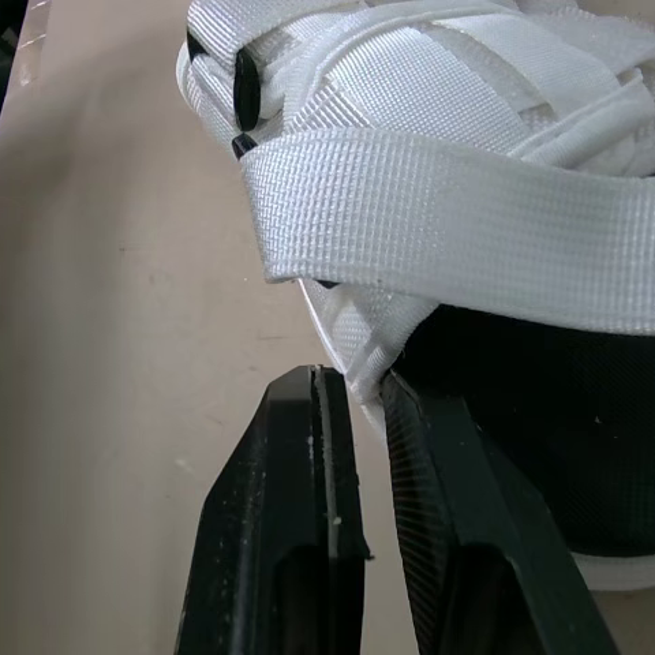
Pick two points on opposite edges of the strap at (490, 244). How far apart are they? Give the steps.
Actual span ~ 2.2 cm
Opposite edges: (484, 309), (500, 156)
Apparent span = sqrt((500 - 484)**2 + (309 - 156)**2) = 154 px
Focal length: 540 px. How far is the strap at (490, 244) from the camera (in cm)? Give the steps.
Distance from the camera = focal length * actual span / apparent span = 540 * 2.2 / 154 = 7.7 cm
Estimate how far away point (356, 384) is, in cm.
9.6
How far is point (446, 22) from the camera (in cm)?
10.0
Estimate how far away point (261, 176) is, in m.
0.084
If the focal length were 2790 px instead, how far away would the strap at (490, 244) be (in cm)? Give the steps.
Distance from the camera = focal length * actual span / apparent span = 2790 * 2.2 / 154 = 39.9 cm
